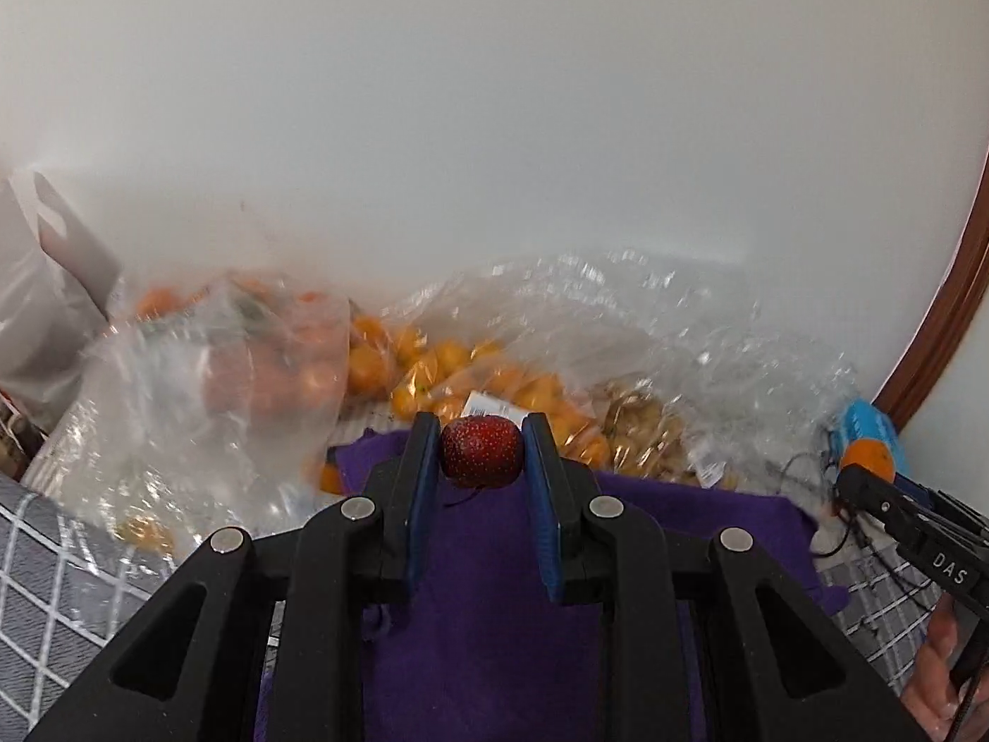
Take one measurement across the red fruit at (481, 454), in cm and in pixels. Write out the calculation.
Real span ≈ 2.0 cm
Edges: (479, 415), (484, 489)
Span in the image = √((484 − 479)² + (489 − 415)²) = 74 px
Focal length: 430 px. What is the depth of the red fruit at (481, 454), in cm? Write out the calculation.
Depth = focal length × real span ÷ span in the image = 430 × 2.0 ÷ 74 = 11.6 cm
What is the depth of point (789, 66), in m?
0.25
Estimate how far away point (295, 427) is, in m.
0.23
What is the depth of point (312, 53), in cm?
26.2
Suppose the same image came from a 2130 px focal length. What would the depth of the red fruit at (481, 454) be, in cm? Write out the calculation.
Depth = focal length × real span ÷ span in the image = 2130 × 2.0 ÷ 74 = 57.6 cm
